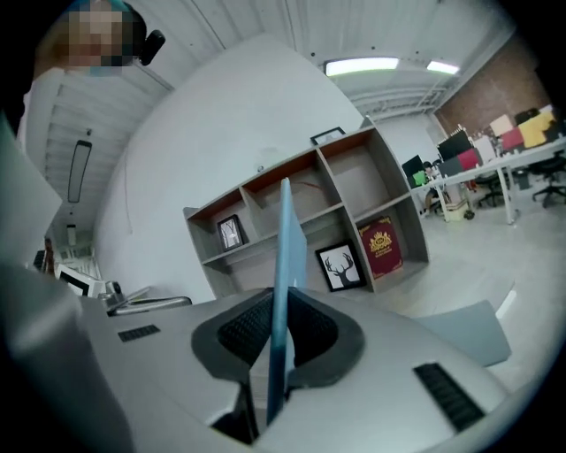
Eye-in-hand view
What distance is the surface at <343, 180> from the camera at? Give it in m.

0.526 metres

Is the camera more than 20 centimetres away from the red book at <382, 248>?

Yep

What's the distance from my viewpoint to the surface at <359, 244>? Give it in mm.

405 millimetres

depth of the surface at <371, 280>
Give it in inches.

15.5 inches

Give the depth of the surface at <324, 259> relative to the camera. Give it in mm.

536 millimetres

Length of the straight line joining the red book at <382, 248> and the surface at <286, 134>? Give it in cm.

65.2 centimetres

